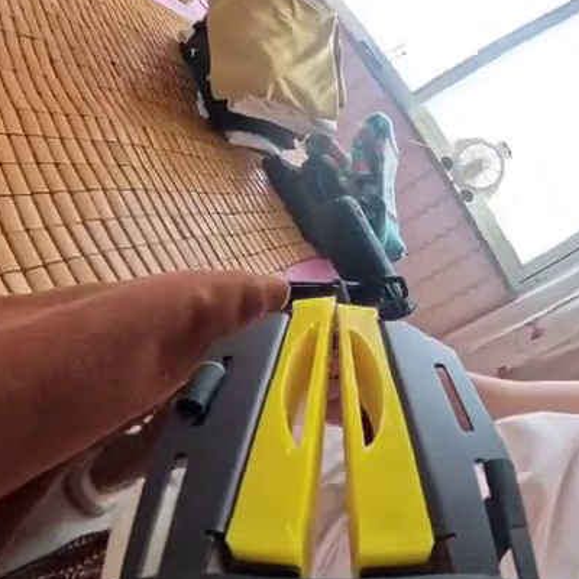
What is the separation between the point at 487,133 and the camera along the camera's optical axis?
1.83m

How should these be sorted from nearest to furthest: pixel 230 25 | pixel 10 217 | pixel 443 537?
pixel 443 537 < pixel 10 217 < pixel 230 25

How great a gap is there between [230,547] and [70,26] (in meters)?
0.87

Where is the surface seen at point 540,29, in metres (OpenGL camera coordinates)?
(1.274, 1.399, -1.627)

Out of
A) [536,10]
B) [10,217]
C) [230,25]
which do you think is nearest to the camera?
[10,217]

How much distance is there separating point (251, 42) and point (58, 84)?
0.41 metres

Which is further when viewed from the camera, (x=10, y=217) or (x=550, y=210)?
(x=550, y=210)

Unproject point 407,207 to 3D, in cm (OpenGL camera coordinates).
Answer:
(58.9, 41.8, -197.8)

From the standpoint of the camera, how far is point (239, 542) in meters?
0.06

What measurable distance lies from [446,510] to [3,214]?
1.495 ft

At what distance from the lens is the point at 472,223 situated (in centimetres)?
186.0

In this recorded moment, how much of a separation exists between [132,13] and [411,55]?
1.57m

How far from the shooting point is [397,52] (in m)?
1.94

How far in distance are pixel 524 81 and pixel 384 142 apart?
135.3 centimetres

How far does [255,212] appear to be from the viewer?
87.5 cm

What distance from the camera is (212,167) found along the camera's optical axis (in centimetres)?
81.4

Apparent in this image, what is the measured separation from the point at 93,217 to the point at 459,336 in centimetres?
174.4

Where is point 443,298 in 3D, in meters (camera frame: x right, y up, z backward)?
(0.774, -0.045, -1.956)

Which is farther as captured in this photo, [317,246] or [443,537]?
[317,246]

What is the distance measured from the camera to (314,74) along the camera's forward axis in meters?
0.87

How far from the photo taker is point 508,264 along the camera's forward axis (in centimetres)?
182.8

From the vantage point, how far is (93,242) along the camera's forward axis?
459mm

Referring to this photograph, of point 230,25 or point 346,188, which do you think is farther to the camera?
point 346,188
